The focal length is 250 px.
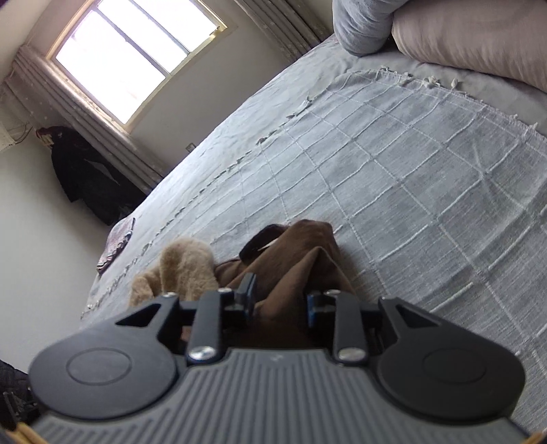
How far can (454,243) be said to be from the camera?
0.17 meters

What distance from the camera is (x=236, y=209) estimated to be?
0.47 metres

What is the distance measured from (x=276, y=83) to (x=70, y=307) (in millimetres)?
1946

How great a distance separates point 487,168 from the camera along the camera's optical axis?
17.9cm

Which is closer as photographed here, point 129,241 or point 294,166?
point 294,166

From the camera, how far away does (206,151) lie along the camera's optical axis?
978mm

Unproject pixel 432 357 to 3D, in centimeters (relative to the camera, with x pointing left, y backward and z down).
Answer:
(-4.0, -4.9, 3.5)

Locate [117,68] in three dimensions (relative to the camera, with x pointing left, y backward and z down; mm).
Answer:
(1467, -1685, -1417)

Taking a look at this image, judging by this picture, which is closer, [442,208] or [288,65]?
[442,208]

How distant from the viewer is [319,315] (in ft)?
0.29

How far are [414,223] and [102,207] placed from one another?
2.38 meters

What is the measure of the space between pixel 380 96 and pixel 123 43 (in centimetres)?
242.7

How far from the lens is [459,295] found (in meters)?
0.15

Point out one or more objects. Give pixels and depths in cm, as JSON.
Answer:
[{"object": "fur collar", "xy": [184, 266], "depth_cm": 33.9}]

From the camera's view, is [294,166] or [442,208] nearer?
[442,208]

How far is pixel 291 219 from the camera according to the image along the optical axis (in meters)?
0.35

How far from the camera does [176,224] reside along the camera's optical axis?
0.66 meters

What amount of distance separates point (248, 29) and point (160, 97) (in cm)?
95.6
